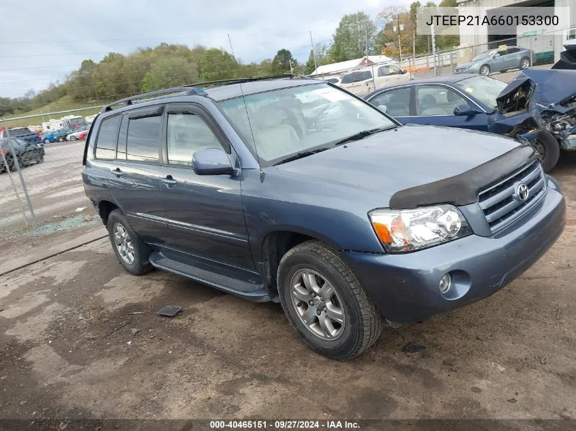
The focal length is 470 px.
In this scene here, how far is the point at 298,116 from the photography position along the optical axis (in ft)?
12.9

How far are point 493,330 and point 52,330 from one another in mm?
3861

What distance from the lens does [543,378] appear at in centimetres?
270

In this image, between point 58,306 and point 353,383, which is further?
point 58,306

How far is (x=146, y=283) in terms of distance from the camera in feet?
17.4

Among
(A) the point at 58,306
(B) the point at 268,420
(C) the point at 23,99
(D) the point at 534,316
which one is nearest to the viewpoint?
(B) the point at 268,420

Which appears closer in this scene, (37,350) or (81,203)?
(37,350)

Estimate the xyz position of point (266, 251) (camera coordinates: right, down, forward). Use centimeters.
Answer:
(-16, 26, 341)

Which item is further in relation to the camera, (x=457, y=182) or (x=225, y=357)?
(x=225, y=357)

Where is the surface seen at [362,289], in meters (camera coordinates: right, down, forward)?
(0.45, 0.45, 2.84)

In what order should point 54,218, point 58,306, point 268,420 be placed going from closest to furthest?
point 268,420, point 58,306, point 54,218

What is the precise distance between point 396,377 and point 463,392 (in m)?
0.40

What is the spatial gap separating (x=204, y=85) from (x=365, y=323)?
283 cm

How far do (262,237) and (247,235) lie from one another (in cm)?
17

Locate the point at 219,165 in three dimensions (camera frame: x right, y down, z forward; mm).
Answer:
(-491, -355, 3361)

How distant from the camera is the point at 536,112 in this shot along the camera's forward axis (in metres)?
6.52

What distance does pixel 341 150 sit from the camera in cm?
349

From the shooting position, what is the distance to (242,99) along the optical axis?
3879 millimetres

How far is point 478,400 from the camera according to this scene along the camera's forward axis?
2.61 m

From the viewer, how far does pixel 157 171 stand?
14.1 ft

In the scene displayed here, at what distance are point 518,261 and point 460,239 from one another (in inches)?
17.3

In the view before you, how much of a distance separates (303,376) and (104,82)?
78.6 metres

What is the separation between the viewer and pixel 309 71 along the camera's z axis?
59.8m
